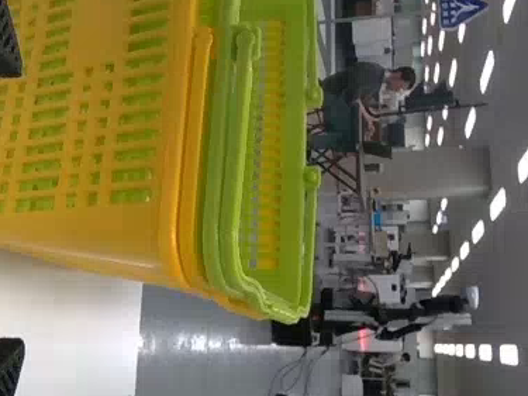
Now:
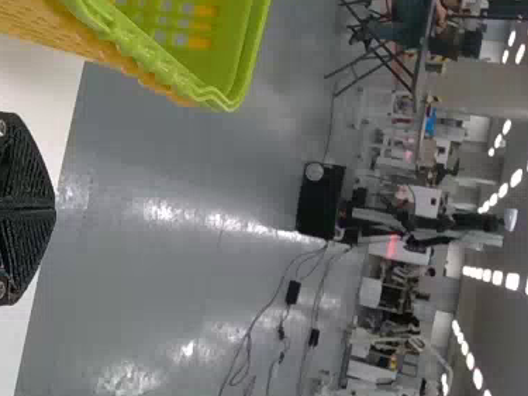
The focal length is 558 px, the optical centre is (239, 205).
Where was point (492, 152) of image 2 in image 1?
[436, 229]
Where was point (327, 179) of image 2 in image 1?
hidden
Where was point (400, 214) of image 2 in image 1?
[371, 311]
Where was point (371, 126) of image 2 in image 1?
[322, 227]
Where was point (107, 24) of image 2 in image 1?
[269, 308]
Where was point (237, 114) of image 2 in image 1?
hidden
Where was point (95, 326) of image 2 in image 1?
out of view
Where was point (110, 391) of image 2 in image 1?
out of view
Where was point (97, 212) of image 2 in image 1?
hidden
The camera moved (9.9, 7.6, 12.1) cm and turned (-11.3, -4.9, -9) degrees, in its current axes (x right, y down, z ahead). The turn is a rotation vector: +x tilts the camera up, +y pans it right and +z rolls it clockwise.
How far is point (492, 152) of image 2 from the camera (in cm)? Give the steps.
Same point in image 1: (436, 229)
Lens distortion: small
With the camera's turn undone = (436, 229) rotated by (11.3, 4.9, 9) degrees = (495, 153)
Parallax in x = 495 - 492 = 3 px, too small to triangulate
Estimated depth ≈ 975.6 cm
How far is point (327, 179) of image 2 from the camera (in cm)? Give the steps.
Same point in image 1: hidden, so can't triangulate
Estimated depth ≈ 435.4 cm
